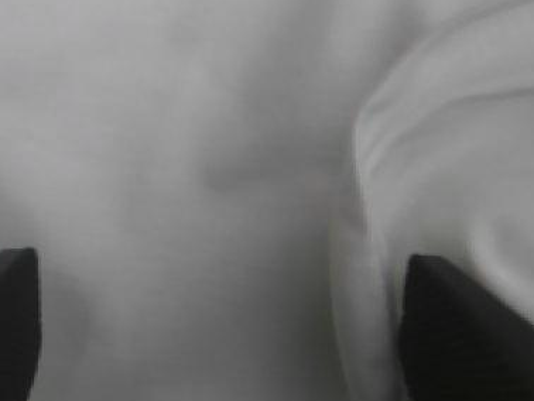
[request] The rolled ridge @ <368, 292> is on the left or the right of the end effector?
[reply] Right
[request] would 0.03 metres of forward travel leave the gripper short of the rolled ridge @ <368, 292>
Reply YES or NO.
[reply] NO
